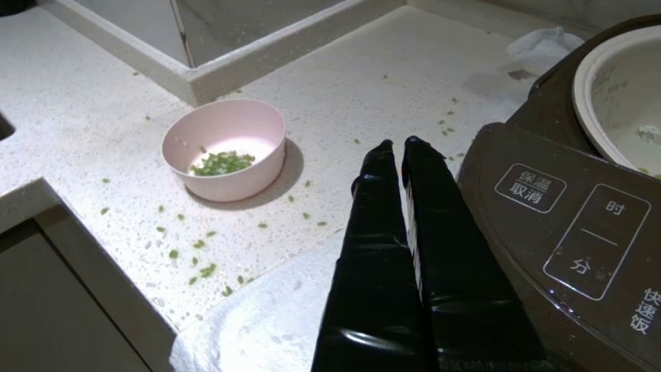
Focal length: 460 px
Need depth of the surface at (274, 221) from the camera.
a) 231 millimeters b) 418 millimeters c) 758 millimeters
b

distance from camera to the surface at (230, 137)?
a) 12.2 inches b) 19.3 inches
b

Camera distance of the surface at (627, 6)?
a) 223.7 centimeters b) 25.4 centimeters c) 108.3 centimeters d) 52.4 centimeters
d

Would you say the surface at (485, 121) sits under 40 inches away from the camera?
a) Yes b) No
a

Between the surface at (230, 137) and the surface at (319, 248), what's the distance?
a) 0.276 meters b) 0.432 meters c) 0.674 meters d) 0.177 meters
d

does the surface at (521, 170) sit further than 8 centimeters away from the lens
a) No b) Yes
b

